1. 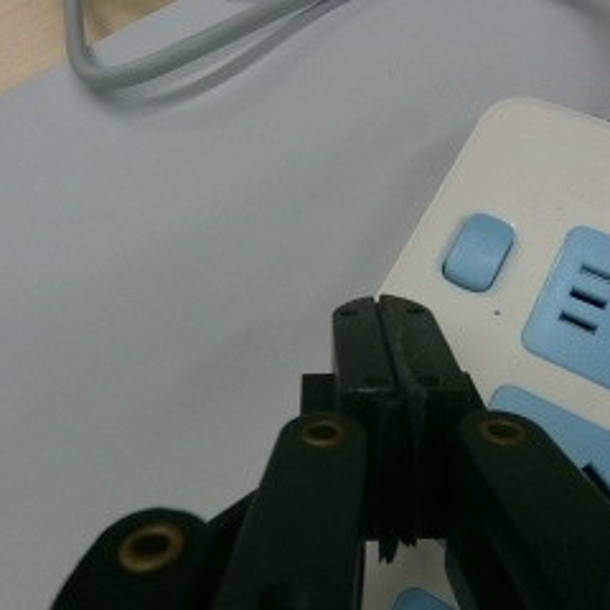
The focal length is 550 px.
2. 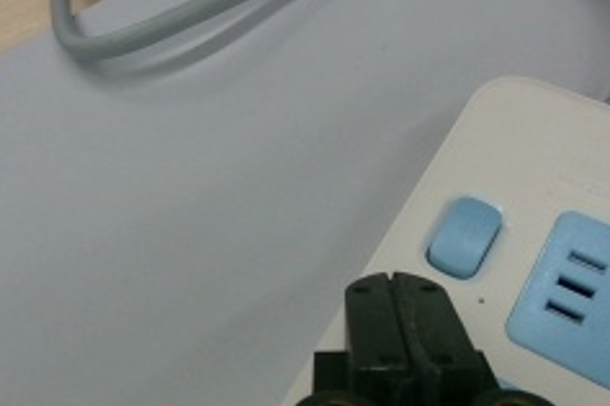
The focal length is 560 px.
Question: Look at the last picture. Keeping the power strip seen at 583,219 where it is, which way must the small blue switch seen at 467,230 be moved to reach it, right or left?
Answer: right

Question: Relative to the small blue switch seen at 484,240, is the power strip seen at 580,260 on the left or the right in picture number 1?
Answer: right

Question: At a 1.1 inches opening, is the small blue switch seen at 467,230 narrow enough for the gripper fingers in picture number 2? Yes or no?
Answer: yes

